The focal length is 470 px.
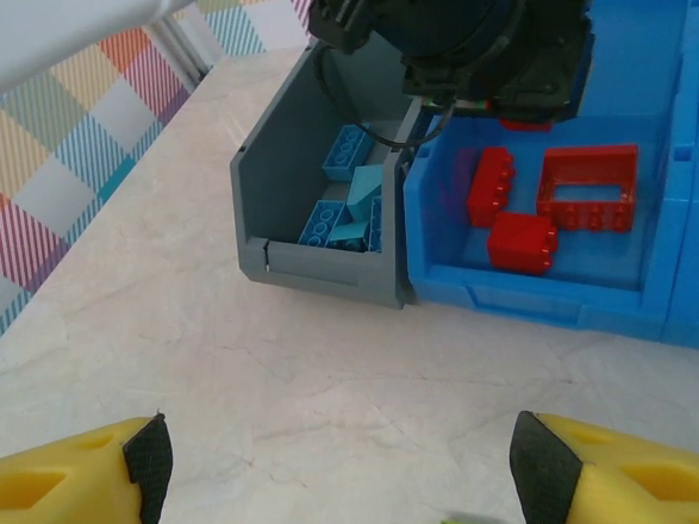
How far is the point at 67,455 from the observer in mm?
71

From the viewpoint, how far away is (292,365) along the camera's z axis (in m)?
0.39

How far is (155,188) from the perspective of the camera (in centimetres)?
63.1

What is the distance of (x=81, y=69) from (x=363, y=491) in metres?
0.69

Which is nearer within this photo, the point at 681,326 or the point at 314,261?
the point at 681,326

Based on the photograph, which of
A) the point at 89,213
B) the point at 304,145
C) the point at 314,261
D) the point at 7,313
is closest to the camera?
the point at 314,261

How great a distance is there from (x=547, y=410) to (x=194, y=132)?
1.947 feet

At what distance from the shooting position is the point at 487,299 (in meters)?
0.32

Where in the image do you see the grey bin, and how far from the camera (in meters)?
[314, 262], 0.368 meters

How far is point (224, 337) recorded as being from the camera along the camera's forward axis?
17.10 inches

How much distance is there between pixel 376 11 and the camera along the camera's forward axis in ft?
0.58

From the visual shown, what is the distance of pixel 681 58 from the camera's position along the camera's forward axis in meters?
0.29

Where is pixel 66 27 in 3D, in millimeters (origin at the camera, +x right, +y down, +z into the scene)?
(-78, -64, 125)

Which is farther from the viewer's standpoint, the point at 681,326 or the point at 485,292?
the point at 485,292

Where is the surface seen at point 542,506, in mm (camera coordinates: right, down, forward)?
(34, 43, 82)

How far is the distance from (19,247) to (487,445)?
0.65m

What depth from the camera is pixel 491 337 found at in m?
0.34

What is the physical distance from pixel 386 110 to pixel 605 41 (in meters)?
0.21
